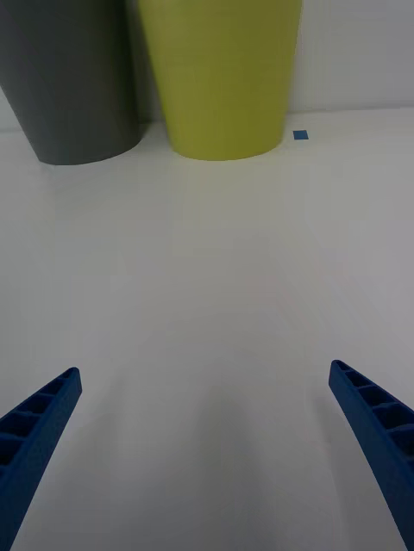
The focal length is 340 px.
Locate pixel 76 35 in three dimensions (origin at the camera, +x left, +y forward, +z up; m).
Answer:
(0.138, 0.363, 0.263)

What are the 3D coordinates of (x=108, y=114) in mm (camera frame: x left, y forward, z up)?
(122, 431, 211)

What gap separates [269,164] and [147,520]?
0.372 meters

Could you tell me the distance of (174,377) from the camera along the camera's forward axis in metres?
0.193

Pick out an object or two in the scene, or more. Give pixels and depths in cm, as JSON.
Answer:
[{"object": "light green bin", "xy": [219, 78], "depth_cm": 35.7}]

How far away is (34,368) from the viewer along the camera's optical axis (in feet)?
0.673

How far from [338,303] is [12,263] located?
26.5 cm

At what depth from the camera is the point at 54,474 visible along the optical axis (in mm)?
157

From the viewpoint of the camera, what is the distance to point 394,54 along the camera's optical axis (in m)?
0.479

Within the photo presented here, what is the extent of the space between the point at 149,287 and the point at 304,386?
129mm

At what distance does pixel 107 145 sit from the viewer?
17.90 inches

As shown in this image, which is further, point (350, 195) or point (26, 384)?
point (350, 195)

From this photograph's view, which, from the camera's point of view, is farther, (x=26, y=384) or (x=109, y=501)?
(x=26, y=384)

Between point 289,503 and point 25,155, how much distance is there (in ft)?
1.815

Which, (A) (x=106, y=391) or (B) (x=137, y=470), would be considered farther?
(A) (x=106, y=391)

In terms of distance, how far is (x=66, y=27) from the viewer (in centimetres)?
35.4

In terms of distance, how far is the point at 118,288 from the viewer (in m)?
0.255

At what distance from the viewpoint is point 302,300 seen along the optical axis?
23.1 cm
